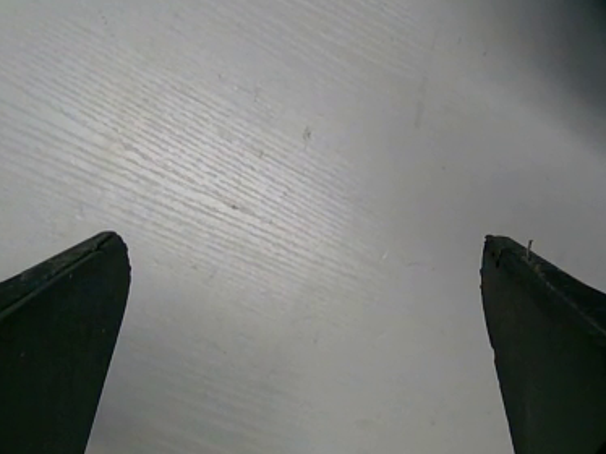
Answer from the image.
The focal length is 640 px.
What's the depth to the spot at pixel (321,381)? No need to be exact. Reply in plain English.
31 cm from the camera.
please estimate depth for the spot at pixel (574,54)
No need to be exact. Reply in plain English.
That's 37 cm.
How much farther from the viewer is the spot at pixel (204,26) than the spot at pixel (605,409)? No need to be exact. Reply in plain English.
That's about 21 cm.
